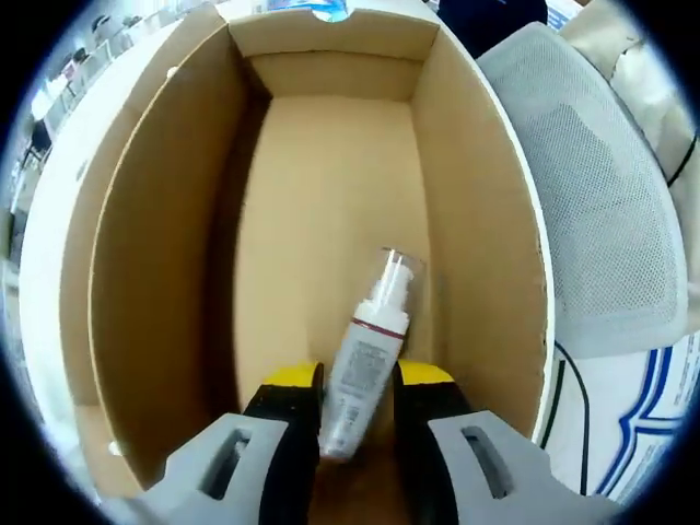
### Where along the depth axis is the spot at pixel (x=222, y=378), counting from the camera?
11.2 centimetres.

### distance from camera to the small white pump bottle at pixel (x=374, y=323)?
10.6 centimetres.

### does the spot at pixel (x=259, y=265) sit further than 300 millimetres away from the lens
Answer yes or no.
No.

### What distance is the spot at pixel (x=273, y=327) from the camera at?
12.5 centimetres.

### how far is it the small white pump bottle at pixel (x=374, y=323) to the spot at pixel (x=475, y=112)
11.4 centimetres.

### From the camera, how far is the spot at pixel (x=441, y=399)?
6.7 centimetres.

